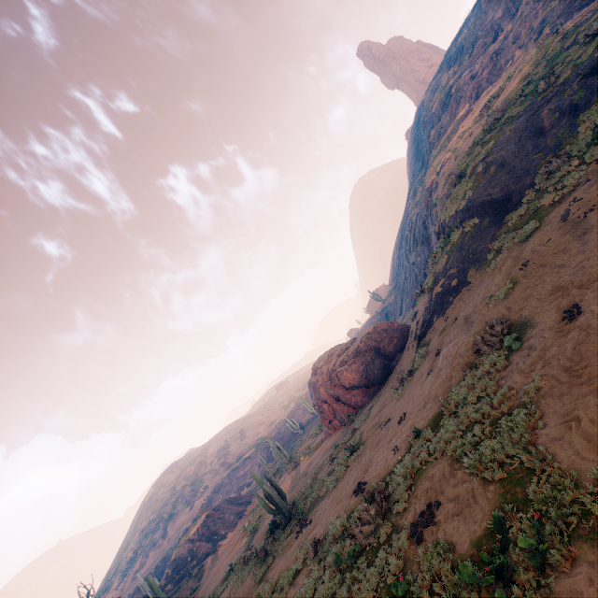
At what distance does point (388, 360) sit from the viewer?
20672 millimetres

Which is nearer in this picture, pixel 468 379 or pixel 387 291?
pixel 468 379

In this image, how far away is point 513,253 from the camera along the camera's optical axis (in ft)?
41.1

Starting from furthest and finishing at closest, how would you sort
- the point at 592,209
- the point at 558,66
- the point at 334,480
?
the point at 558,66
the point at 334,480
the point at 592,209

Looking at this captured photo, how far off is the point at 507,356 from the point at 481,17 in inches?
2306

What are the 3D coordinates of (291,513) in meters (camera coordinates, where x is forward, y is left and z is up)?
(14.61, 0.39, -10.48)

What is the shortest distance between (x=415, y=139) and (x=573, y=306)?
65842 mm

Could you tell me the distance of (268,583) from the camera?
10820mm

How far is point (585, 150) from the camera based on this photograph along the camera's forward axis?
1234 cm

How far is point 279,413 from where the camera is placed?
2906 inches

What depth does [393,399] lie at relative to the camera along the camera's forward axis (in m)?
15.4

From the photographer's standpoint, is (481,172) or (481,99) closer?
(481,172)

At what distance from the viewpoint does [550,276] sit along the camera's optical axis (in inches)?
370

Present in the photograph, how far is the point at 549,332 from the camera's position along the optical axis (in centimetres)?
743

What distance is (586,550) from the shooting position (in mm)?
3354

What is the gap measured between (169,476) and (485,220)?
9127 cm

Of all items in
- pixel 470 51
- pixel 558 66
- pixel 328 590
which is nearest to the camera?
pixel 328 590

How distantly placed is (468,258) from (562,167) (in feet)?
17.3

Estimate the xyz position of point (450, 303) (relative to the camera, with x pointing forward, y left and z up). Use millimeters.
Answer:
(15984, -8117, -225)

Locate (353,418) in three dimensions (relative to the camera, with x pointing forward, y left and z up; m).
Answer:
(20.27, -3.70, -8.07)

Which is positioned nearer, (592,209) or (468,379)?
(468,379)

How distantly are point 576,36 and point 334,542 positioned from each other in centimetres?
3023

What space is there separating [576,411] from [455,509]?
278cm
